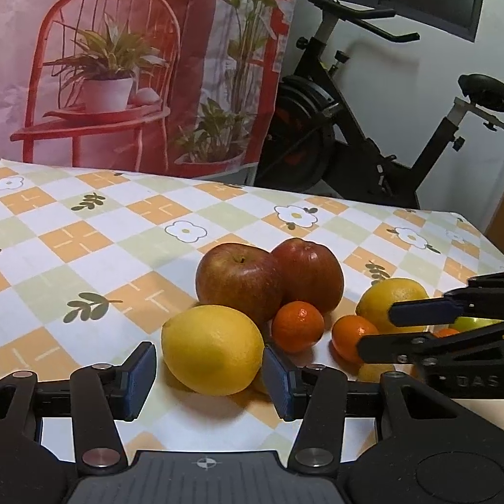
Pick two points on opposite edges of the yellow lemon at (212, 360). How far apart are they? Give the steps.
True span ≈ 5.5 cm
Opposite edges: (212, 304), (212, 396)
Span in the image = 396 − 304 = 92 px
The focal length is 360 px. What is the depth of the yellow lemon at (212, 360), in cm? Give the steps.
Depth = focal length × true span ÷ span in the image = 360 × 5.5 ÷ 92 = 21.5 cm
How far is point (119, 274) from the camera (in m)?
0.308
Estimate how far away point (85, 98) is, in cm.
74.8
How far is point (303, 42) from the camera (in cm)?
117.5
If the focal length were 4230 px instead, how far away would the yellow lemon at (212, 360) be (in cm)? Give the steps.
Depth = focal length × true span ÷ span in the image = 4230 × 5.5 ÷ 92 = 252.9 cm
